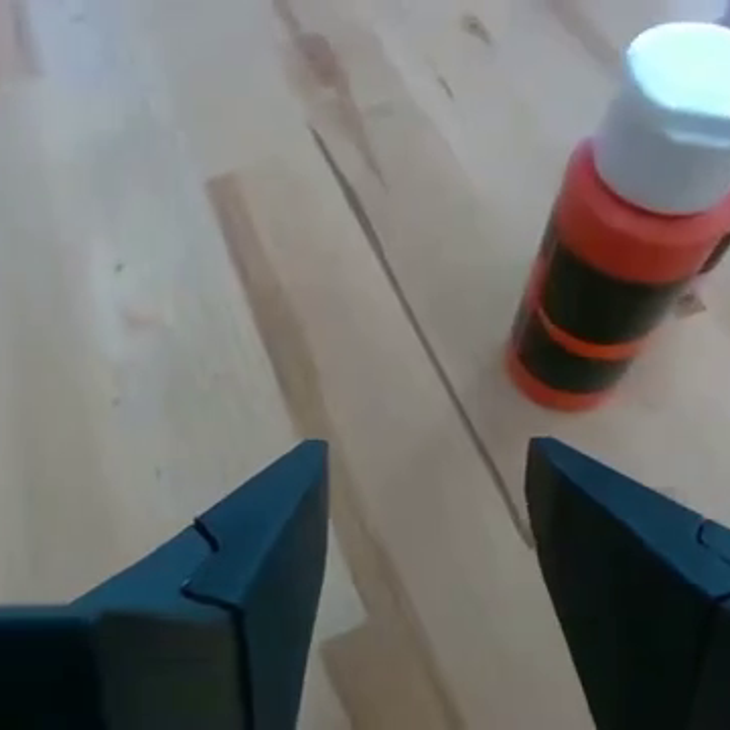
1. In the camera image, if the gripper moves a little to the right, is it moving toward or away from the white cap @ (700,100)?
toward
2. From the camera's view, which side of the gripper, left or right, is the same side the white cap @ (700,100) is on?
right
